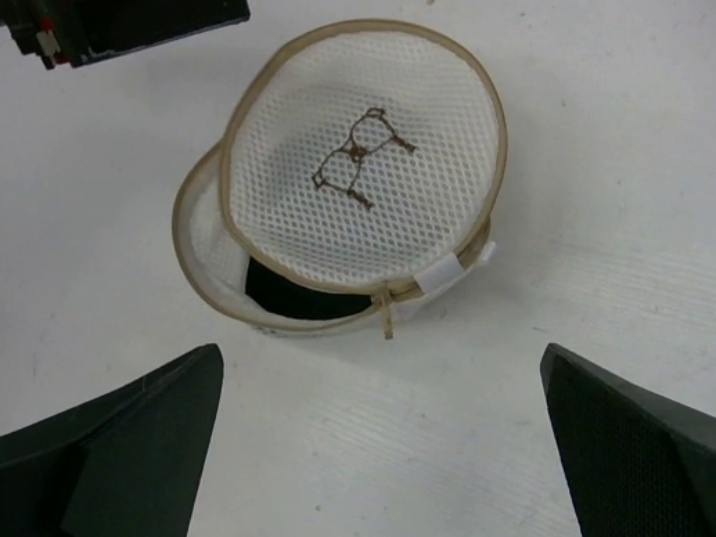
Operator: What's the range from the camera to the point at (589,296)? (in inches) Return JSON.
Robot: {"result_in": 12.6}
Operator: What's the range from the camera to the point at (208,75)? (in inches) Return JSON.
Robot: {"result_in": 19.1}
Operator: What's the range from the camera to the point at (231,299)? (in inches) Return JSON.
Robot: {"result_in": 12.1}
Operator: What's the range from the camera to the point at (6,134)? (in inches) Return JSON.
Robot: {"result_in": 23.7}
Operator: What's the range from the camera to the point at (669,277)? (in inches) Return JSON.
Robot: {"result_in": 11.9}
